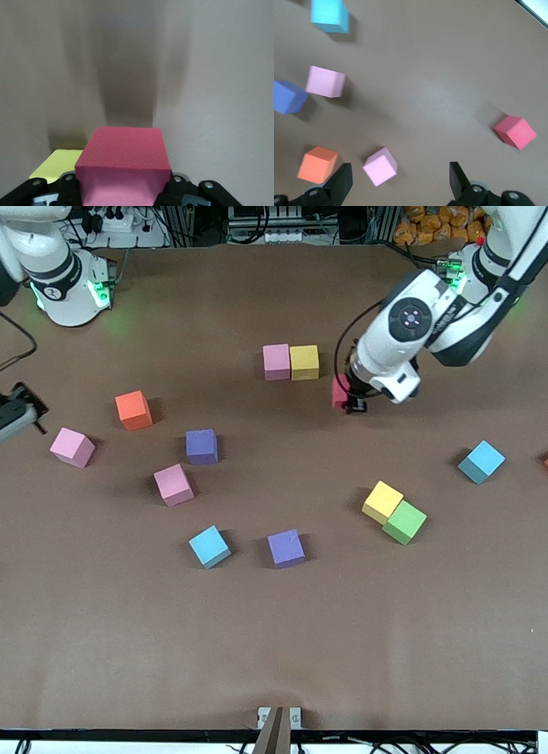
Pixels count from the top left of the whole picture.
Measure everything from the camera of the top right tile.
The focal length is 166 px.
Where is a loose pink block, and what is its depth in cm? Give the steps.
Pixel: (380, 165)
Edge pixels: (367, 175), (393, 158)
Size in pixels = sqrt((393 - 367)**2 + (175 - 158)**2) = 31 px
Actual size ~ 7.9 cm
Depth = focal length * actual size / size in pixels = 166 * 7.9 / 31 = 42.3 cm
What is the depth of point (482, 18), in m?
0.456
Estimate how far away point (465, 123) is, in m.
0.471
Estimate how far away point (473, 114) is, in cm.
47.1
